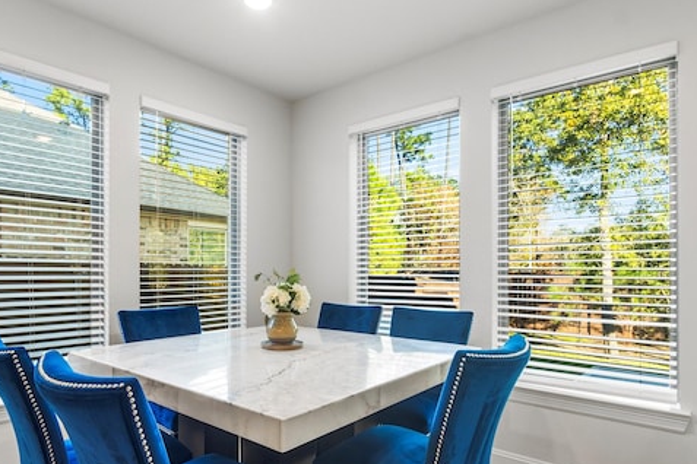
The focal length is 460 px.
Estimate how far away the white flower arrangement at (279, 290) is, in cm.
211.9
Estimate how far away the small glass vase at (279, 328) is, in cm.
213.1
